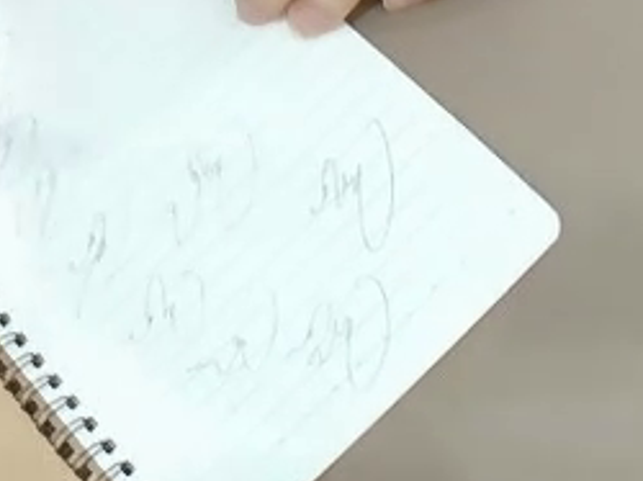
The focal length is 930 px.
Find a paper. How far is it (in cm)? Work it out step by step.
Pixel: (230, 225)
Endpoints: (21, 333), (312, 42)
Size in pixels = √((312 − 21)² + (333 − 42)²) = 412 px
Physical size ≈ 12.2 cm
Distance = focal length × physical size ÷ size in pixels = 930 × 12.2 ÷ 412 = 27.5 cm
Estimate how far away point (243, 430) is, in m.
0.254
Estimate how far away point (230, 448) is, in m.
0.254
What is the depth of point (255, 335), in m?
0.257
